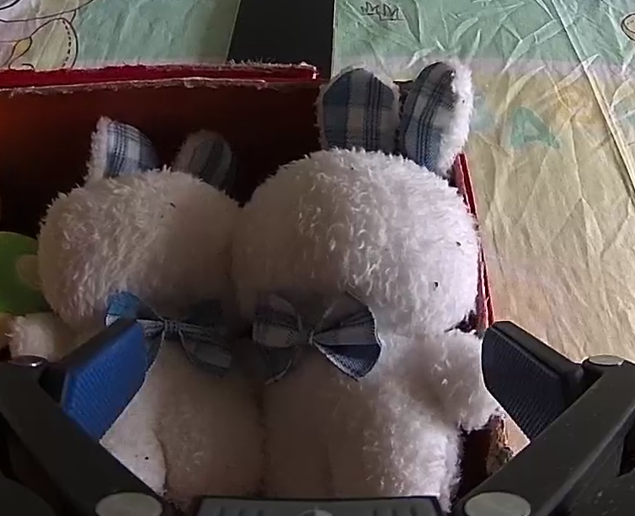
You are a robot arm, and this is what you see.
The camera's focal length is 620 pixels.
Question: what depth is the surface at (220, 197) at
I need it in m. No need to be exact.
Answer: The z-distance from the camera to the surface at (220, 197) is 0.21 m.

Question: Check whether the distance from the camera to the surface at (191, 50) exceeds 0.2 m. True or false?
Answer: true

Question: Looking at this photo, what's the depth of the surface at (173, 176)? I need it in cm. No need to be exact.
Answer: Measured from the camera, the surface at (173, 176) is 20 cm away.

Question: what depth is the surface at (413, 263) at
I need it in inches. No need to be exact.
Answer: Looking through the camera, the surface at (413, 263) is about 7 in away.

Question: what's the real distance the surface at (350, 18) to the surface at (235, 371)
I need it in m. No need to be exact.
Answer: The Euclidean distance from the surface at (350, 18) to the surface at (235, 371) measures 0.34 m.

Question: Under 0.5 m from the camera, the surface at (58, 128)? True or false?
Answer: true

